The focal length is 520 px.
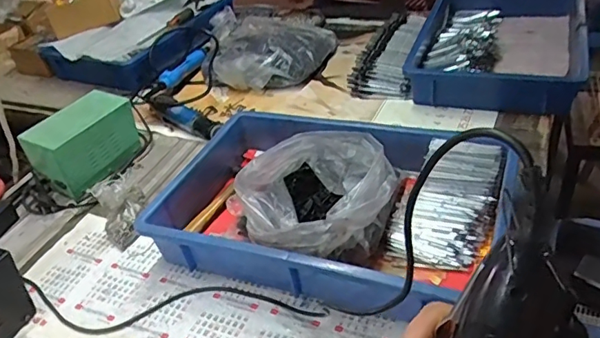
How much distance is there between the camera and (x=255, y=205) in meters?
0.63

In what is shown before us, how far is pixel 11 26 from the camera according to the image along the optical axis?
1333 millimetres

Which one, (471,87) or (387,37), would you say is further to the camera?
(387,37)

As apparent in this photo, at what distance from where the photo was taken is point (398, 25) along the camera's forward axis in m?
1.12

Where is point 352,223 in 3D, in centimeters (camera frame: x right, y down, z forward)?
(6.1, 6.3, 59.5)

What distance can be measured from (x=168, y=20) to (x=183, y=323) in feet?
2.50

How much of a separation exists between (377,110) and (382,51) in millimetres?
144

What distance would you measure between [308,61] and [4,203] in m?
0.59

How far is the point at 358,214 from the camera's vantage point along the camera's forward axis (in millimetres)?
588

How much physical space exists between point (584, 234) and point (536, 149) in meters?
0.15

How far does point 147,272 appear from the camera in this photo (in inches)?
27.04

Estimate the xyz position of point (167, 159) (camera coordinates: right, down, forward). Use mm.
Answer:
(-223, -16, 877)

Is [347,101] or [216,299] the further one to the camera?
[347,101]

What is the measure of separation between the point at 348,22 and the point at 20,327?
939 millimetres

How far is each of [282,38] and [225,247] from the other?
0.60m

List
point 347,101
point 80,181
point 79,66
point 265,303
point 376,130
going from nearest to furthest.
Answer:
point 265,303 → point 376,130 → point 80,181 → point 347,101 → point 79,66

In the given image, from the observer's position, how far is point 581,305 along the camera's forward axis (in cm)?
74.4

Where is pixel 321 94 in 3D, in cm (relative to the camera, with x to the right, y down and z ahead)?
(4.2, -14.3, 99.7)

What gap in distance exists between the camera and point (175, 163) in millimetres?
870

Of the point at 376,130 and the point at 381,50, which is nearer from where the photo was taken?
the point at 376,130

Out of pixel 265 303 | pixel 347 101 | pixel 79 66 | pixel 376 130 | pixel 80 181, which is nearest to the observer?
pixel 265 303

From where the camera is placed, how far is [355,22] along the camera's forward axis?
124.4cm

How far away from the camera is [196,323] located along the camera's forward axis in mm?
613
